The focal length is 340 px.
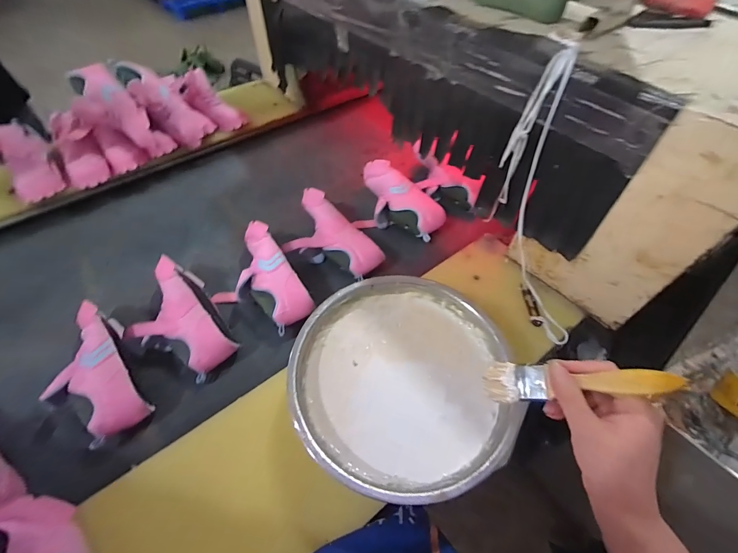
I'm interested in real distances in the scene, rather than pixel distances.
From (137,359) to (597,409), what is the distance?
0.74 metres

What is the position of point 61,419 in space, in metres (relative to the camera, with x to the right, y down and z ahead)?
(-0.536, 0.249, 0.601)

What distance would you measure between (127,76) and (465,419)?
1.20 m

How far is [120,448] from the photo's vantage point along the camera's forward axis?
568 millimetres

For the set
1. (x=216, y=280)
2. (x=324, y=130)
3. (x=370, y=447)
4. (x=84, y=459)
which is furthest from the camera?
(x=324, y=130)

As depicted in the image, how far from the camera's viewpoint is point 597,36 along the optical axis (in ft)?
1.81

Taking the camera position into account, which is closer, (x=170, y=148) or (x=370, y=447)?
(x=370, y=447)

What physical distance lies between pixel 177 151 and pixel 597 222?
1047mm

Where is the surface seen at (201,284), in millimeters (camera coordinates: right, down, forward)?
(-381, 18, 783)

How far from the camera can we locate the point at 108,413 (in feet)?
1.80

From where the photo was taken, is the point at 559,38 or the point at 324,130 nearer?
the point at 559,38

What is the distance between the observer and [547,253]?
0.68 metres

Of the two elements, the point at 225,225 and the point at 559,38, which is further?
the point at 225,225

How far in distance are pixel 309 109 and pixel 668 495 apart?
1.69 metres

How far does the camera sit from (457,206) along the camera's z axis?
3.099ft

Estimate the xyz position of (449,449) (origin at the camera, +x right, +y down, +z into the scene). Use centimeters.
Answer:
(11.5, 24.6, 48.9)

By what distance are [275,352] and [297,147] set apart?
0.73 meters

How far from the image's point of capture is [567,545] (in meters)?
0.32

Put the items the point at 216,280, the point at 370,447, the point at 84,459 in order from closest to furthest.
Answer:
the point at 370,447, the point at 84,459, the point at 216,280

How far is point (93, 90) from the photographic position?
86.4 cm

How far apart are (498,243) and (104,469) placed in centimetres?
85.5

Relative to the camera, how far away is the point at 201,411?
0.62m

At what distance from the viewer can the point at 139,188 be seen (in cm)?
93.1
